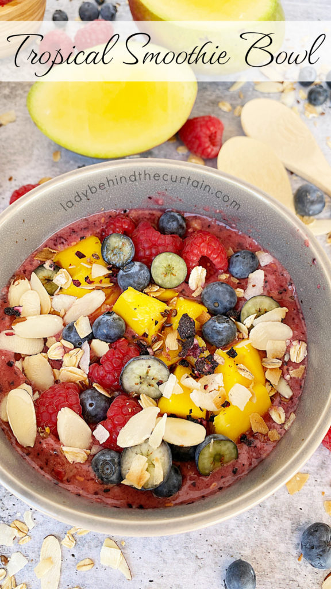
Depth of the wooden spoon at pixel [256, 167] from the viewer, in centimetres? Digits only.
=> 38.8
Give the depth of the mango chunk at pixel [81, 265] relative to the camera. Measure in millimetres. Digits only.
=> 325
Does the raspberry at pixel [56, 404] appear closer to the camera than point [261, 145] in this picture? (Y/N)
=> Y
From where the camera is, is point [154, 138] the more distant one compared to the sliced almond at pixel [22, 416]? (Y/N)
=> Y
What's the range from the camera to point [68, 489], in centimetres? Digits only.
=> 29.2
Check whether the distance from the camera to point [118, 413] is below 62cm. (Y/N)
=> Y
